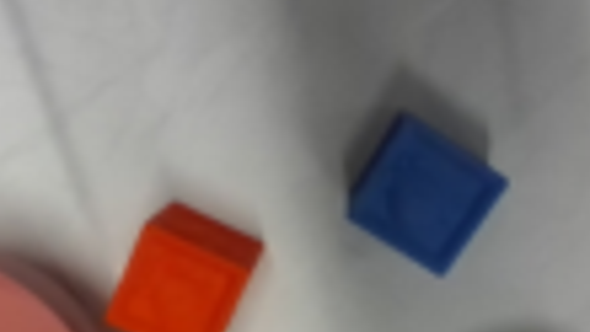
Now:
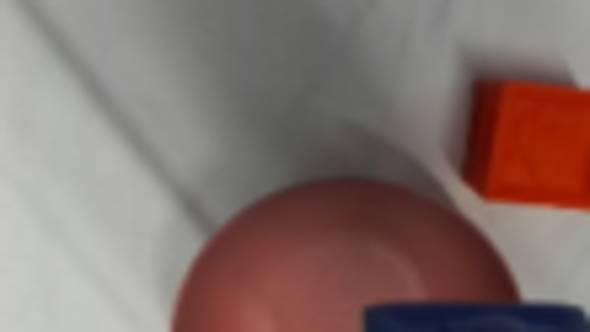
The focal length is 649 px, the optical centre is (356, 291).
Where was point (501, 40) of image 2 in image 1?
[204, 176]
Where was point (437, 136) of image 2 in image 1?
[123, 237]
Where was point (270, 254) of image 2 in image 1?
out of view
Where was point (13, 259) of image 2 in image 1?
out of view
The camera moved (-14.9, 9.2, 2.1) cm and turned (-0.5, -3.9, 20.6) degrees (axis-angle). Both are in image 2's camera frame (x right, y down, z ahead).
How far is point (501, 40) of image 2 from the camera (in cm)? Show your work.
Match in image 1: (204, 176)
Lens distortion: small
Without the rotation = (204, 176) rotated by (0.5, 3.9, -20.6) degrees = (218, 224)
Parallax in x = 218 - 501 = -283 px
Pixels from centre = 218 - 356 = -138 px
Depth = (focal length * move right - pixels from centre * move ahead) / parallax = (649 * (-14.9) - (-138) * 2.1) / (-283) = (-9670.1 - (-289.8)) / (-283) = -9380.3 / (-283) = 33.1 cm
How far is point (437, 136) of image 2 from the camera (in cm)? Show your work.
Match in image 1: (123, 237)
Lens distortion: small
Without the rotation = (123, 237) rotated by (0.5, 3.9, -20.6) degrees = (166, 309)
Parallax in x = 166 - 437 = -271 px
Pixels from centre = 166 - 356 = -190 px
Depth = (focal length * move right - pixels from centre * move ahead) / parallax = (649 * (-14.9) - (-190) * 2.1) / (-271) = (-9670.1 - (-399)) / (-271) = -9271.1 / (-271) = 34.2 cm
